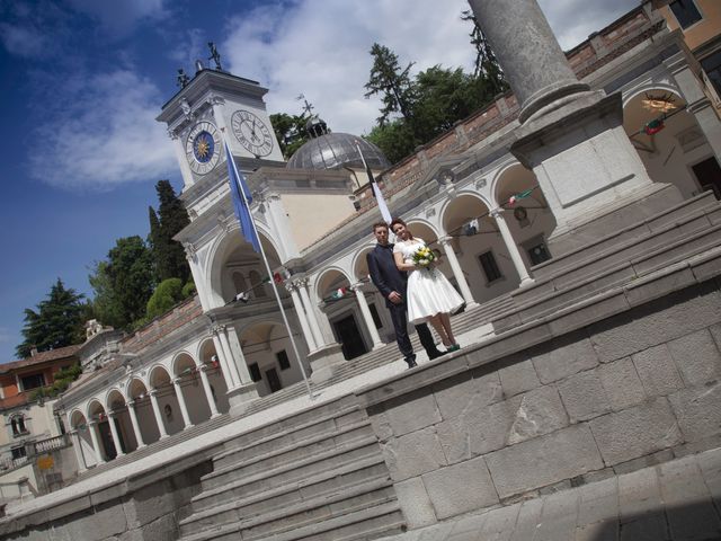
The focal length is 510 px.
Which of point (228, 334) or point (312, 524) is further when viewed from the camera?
point (228, 334)

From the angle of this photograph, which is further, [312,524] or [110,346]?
[110,346]

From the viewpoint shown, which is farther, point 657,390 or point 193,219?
point 193,219

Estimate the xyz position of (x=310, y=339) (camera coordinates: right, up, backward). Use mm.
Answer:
(-2403, -3321, -24516)

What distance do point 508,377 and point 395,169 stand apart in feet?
68.6

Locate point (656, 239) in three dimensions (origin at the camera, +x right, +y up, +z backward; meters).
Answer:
(3.26, 0.34, -5.64)

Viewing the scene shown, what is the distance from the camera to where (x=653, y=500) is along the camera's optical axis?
3.40 metres

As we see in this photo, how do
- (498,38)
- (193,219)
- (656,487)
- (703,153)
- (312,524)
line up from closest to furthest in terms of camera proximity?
(656,487)
(312,524)
(498,38)
(703,153)
(193,219)

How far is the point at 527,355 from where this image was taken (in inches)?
176

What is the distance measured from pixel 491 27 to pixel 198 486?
7917 millimetres

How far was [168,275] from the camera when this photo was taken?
164 feet

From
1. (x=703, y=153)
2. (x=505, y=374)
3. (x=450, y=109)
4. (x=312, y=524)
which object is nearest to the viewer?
(x=505, y=374)

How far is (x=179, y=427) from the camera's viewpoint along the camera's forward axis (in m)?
37.0

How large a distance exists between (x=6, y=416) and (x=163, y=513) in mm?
47255

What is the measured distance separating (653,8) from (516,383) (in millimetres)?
21180

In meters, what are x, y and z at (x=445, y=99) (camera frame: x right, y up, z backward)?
(6.73, 13.50, -40.44)

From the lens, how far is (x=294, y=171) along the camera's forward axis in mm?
26594

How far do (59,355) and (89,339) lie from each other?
1090cm

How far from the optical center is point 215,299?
28656 mm

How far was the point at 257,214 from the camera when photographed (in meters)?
26.0

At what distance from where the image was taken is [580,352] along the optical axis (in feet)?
14.1

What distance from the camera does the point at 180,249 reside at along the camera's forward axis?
49312mm

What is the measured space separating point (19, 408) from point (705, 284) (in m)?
53.1
